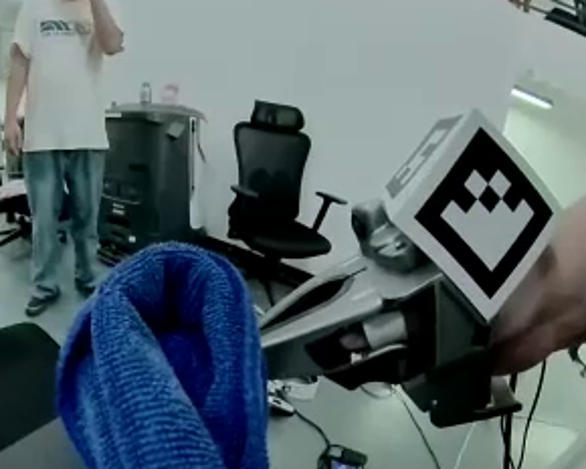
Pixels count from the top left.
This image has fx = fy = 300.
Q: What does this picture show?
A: A gripper with a black-and-white marker cube is next to a bunched-up blue cloth in a room where someone in a white T-shirt and jeans stands near an office chair.
Q: Please report the distance between the lens and the person seen at (63, 120). Measure in m. Roughly is fine.
A: approximately 1.1m
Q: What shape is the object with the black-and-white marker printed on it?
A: It is a cube.
Q: checking depth order, the point at (302, 55) or the point at (87, 288) nearer the camera?
A: the point at (87, 288)
